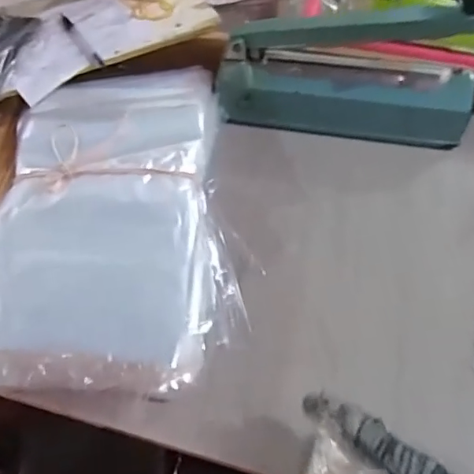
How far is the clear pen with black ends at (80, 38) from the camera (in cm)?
69.6
